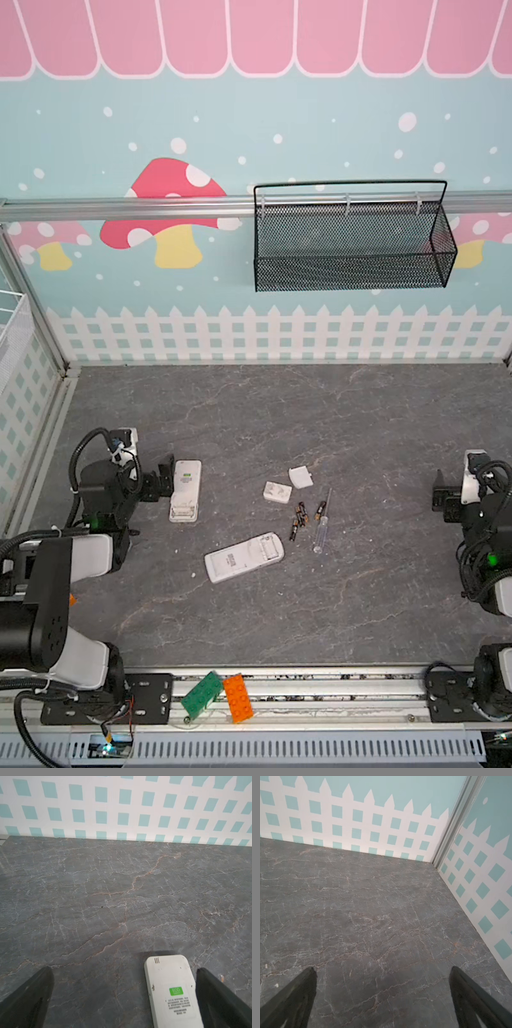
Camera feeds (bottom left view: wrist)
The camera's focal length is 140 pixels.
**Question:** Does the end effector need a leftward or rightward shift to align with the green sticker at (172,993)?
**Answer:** To line up with the green sticker at (172,993), the gripper must shift right.

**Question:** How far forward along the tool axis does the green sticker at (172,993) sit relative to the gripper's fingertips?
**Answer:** In the gripper's forward direction, the gap from the tips to the green sticker at (172,993) measures 3.3 cm.

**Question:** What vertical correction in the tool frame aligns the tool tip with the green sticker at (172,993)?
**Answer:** In the wrist view, the vertical jog that puts the tool tip in line with the green sticker at (172,993) is 7.2 cm down.

